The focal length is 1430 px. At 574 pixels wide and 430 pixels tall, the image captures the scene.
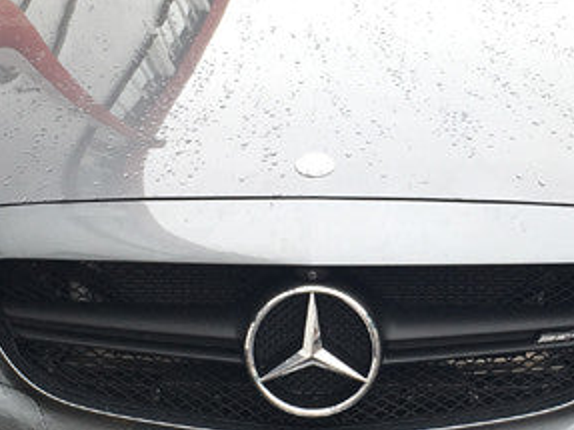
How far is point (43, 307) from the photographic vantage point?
6.96ft

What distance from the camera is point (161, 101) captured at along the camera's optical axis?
2.39 m

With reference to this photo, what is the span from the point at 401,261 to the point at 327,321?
5.5 inches

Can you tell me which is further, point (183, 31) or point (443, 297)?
point (183, 31)

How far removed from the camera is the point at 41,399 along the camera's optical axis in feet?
6.83

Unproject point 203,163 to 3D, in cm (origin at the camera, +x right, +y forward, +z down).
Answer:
(-13, 217, -8)

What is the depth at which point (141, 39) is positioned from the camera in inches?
106

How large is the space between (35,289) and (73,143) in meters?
0.26

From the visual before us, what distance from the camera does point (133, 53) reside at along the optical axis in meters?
2.61

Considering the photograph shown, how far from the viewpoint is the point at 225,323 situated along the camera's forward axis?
6.82 feet

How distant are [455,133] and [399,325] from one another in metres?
0.37

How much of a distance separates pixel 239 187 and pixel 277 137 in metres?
0.16

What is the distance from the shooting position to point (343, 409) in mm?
2050

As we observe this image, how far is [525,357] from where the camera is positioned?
2094mm

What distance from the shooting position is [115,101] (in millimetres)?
2397

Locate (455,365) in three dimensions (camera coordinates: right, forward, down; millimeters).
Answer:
(245, 2087, 218)

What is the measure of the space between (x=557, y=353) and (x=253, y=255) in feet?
1.56

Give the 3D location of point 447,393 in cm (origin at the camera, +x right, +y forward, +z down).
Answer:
(23, 208, 26)

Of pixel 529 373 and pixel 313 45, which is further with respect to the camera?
pixel 313 45

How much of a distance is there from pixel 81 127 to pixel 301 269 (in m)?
0.50
